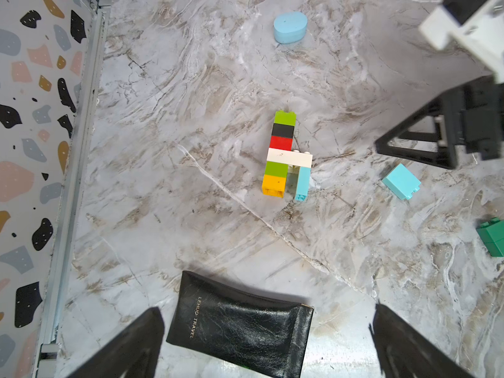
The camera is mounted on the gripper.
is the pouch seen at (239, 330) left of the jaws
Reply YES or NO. YES
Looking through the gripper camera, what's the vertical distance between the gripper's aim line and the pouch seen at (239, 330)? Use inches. Offset is 6.8 in down.
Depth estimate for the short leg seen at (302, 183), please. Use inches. The short leg seen at (302, 183) sits about 11.8 in away.
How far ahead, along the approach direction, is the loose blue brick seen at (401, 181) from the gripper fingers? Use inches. The loose blue brick seen at (401, 181) is 8.9 in ahead.
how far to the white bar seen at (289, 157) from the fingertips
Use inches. Something like 9.4 in.
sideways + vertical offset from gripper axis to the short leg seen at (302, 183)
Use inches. To line the gripper up with the short leg seen at (302, 183) in its own frame, it should move 2.0 in right and 1.3 in down.
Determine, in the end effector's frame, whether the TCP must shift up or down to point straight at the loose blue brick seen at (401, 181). For pointing at the loose blue brick seen at (401, 181), the required vertical shift in the gripper frame is down.
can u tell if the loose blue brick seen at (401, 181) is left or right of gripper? Right!
